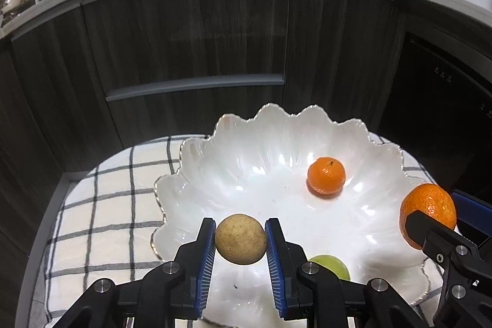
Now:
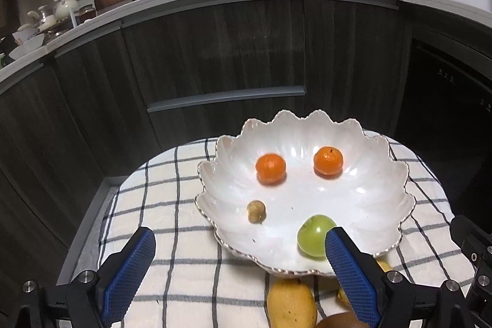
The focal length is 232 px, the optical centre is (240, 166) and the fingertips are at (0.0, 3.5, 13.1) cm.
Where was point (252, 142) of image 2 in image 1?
[229, 146]
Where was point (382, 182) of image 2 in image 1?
[394, 200]
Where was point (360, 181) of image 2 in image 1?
[366, 199]
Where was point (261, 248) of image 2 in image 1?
[247, 298]
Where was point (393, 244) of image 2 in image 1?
[421, 295]
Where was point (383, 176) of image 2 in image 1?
[395, 192]
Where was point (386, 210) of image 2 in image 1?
[402, 239]
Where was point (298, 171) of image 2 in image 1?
[287, 185]
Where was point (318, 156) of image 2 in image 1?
[315, 169]
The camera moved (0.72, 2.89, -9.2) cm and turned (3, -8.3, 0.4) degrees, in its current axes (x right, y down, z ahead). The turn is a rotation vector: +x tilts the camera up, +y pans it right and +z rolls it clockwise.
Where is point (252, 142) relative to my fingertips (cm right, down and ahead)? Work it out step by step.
In image 1: (229, 146)
Lens distortion: small
With the camera's turn undone = (229, 146) rotated by (-3, 8.3, -0.4) degrees = (263, 158)
Parallax in y = 158 - 142 = 16 px
Pixels from centre = 158 - 166 = -8 px
Depth = (focal length × move down - pixels from centre × move ahead) / parallax = (232 × 2.89 - (-8) × (-9.2)) / 16 = (670.48 - 73.6) / 16 = 596.88 / 16 = 37.3 cm
Right of the camera = (x - centre x) × depth / focal length = (252 - 240) × 37.3 / 232 = 1.9 cm
Down from the camera = (y - centre y) × depth / focal length = (142 - 166) × 37.3 / 232 = -3.9 cm
From the fingertips = (right, down, depth) - fingertips = (1.9, -3.9, 37.3) - (0.0, 3.5, 13.1) = (1.9, -7.4, 24.2) cm
If I closed now, would that point be between the fingertips? no
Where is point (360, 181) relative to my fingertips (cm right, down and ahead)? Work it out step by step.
In image 1: (366, 199)
Lens distortion: significant, but it mostly cancels in the depth
With the camera's turn undone = (366, 199) rotated by (-3, 8.3, -0.4) degrees = (415, 214)
Parallax in x = 415 - 360 = 55 px
Pixels from centre = 415 - 240 = 175 px
Depth = (focal length × move right - pixels from centre × move ahead) / parallax = (232 × 0.72 - 175 × (-9.2)) / 55 = (167.04 - (-1610)) / 55 = 1777.04 / 55 = 32.3 cm
Right of the camera ≈ 18.6 cm
Down from the camera ≈ 2.4 cm
From the fingertips = (right, down, depth) - fingertips = (18.6, 2.4, 32.3) - (0.0, 3.5, 13.1) = (18.6, -1.1, 19.2) cm
If I closed now, would that point be between the fingertips? no
